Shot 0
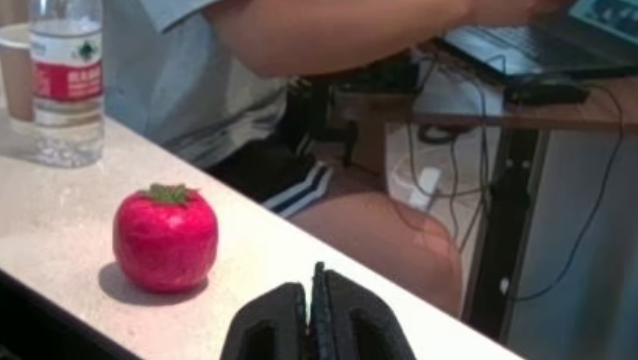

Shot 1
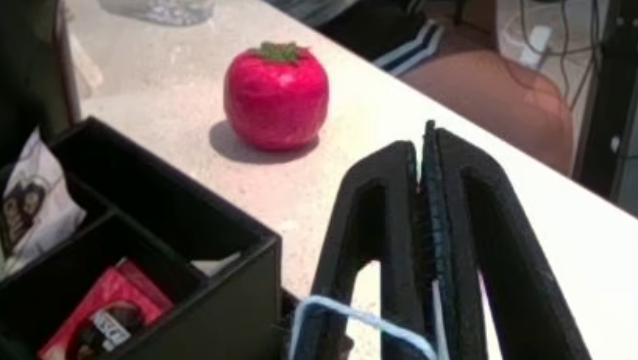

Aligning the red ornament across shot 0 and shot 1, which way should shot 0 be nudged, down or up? Up.
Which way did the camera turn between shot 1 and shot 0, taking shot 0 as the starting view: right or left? Left.
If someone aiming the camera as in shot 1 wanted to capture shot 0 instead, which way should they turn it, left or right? Right.
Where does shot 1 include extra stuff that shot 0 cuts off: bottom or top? Bottom.
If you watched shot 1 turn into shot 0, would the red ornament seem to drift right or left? Left.
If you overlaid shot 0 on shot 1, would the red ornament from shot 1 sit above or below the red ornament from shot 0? Above.
